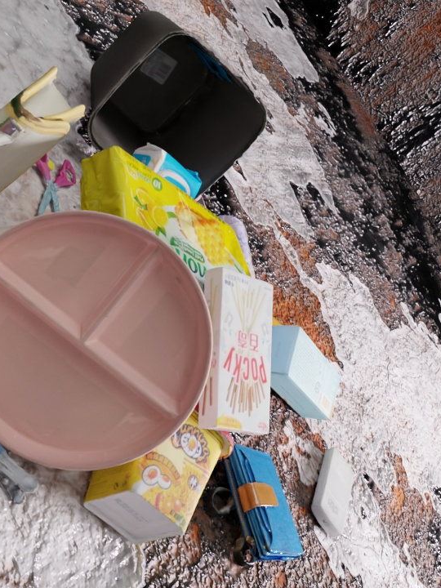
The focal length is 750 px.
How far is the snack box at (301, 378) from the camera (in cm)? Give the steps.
Endpoints: (300, 327), (301, 416)
Real size ~ 12.8 cm
Apparent size = sqrt((301 - 300)**2 + (416 - 327)**2) = 89 px
Distance from the camera = focal length * real size / apparent size = 750 * 12.8 / 89 = 107.9 cm
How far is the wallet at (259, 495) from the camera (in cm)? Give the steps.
Endpoints: (241, 445), (279, 560)
Real size ~ 14.3 cm
Apparent size = sqrt((279 - 241)**2 + (560 - 445)**2) = 121 px
Distance from the camera = focal length * real size / apparent size = 750 * 14.3 / 121 = 88.6 cm
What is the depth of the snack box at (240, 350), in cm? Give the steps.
Endpoints: (241, 273), (232, 432)
Real size ~ 15.8 cm
Apparent size = sqrt((241 - 232)**2 + (432 - 273)**2) = 159 px
Distance from the camera = focal length * real size / apparent size = 750 * 15.8 / 159 = 74.5 cm
